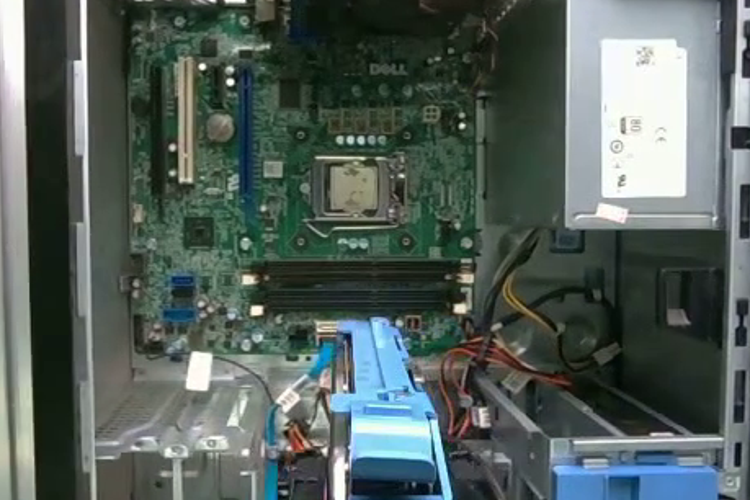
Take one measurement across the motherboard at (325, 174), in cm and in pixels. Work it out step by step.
Actual span ≈ 24.0 cm
Edge pixels: (133, 174), (474, 174)
Span in the image = 474 - 133 = 341 px
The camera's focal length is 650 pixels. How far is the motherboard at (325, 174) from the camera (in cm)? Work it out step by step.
Distance from the camera = focal length * actual span / span in the image = 650 * 24.0 / 341 = 45.7 cm
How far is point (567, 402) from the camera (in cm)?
41.0
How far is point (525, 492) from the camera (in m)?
0.357
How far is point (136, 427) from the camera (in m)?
0.358
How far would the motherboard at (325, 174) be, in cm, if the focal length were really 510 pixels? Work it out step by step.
Distance from the camera = focal length * actual span / span in the image = 510 * 24.0 / 341 = 35.9 cm
